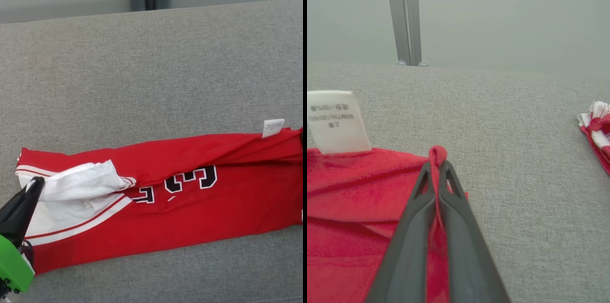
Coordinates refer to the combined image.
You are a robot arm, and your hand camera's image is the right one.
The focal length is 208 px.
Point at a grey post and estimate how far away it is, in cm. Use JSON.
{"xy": [407, 31], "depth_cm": 58.4}
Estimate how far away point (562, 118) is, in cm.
24.1
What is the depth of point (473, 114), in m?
0.24
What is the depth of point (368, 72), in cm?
32.9
